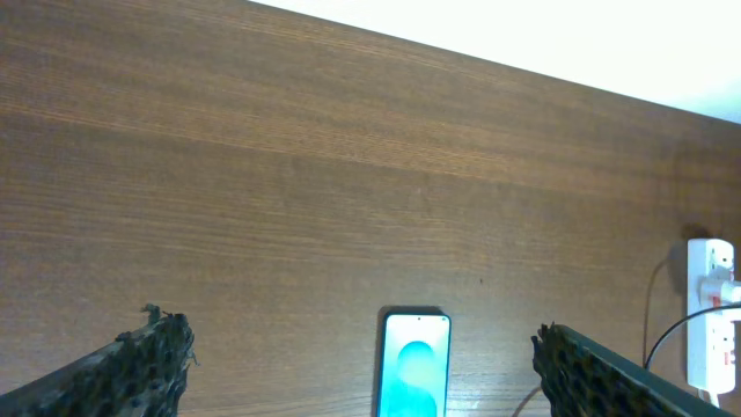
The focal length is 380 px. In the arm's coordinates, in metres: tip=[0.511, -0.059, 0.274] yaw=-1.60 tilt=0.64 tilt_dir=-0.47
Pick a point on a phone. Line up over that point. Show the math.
Phone: at (415, 346)
Spot straight below the gripper: (279, 275)
Gap right in the image ~ 0.141 m
Gap up in the image ~ -0.075 m
Image right, in the arm's axes = (cos(yaw), sin(yaw)) = (cos(-1.60), sin(-1.60)) = (-0.029, -1.000)
Image up, in the arm's axes = (-sin(yaw), cos(yaw)) = (1.000, -0.029)
Move = gap right * image right + gap up * image up = 0.141 * (-0.029, -1.000) + (-0.075) * (1.000, -0.029) = (-0.079, -0.139) m
Target = tip + move = (0.511, -0.059) + (-0.079, -0.139) = (0.432, -0.198) m
Length of the move = sqrt((-0.079)**2 + (-0.139)**2) = 0.160 m
Lined up before moving (within 0.02 m)? 0.160 >= 0.02, so no
